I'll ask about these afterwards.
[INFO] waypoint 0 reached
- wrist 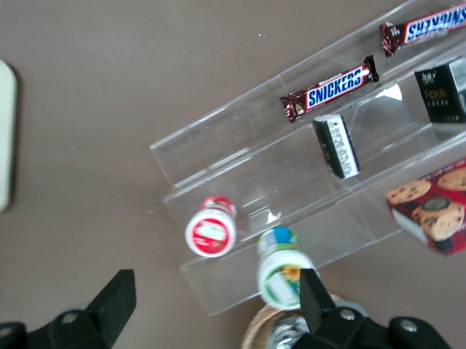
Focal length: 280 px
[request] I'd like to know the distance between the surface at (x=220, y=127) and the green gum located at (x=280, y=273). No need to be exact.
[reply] About 275 mm
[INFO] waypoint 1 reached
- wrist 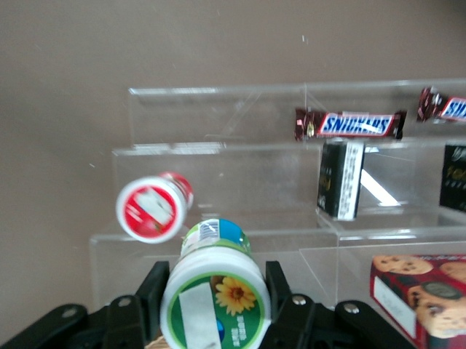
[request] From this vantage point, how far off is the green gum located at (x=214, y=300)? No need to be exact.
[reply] About 130 mm
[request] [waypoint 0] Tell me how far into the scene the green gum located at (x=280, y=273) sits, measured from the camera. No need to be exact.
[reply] About 260 mm
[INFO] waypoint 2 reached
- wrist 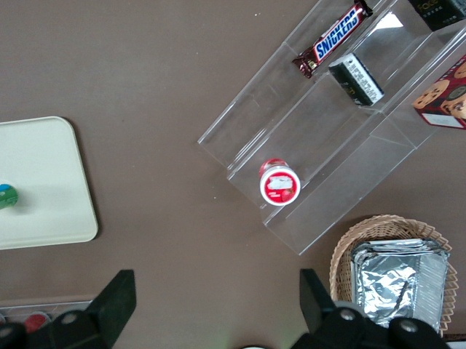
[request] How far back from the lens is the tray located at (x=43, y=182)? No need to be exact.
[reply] About 577 mm
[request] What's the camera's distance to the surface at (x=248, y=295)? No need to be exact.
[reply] About 627 mm
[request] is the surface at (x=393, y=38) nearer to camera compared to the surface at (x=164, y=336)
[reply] Yep
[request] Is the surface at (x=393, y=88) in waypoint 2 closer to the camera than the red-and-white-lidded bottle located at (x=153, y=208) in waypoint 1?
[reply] Nope
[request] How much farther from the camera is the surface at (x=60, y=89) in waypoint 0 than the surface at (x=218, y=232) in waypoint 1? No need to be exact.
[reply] 282 mm
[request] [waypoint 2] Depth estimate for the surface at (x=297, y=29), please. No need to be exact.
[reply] About 492 mm
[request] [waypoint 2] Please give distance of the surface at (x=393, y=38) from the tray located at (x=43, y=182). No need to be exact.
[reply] About 720 mm
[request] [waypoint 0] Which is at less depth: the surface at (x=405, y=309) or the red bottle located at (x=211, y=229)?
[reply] The red bottle located at (x=211, y=229)
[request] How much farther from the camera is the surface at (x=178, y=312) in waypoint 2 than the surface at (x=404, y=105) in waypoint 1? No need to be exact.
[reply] 243 mm
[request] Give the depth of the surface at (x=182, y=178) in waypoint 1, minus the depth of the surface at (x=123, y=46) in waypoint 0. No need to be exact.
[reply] -145 mm
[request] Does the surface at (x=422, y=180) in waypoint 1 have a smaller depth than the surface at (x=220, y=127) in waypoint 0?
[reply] Yep
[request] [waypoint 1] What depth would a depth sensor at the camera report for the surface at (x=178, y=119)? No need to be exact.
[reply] About 395 mm
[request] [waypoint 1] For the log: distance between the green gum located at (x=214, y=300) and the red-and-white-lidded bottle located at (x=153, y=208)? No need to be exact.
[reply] About 123 mm
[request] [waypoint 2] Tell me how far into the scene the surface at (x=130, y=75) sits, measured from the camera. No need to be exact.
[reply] About 521 mm
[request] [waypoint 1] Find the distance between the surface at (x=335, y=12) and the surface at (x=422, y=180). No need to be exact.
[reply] About 267 mm
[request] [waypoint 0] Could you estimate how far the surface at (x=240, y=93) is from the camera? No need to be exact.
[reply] About 454 mm
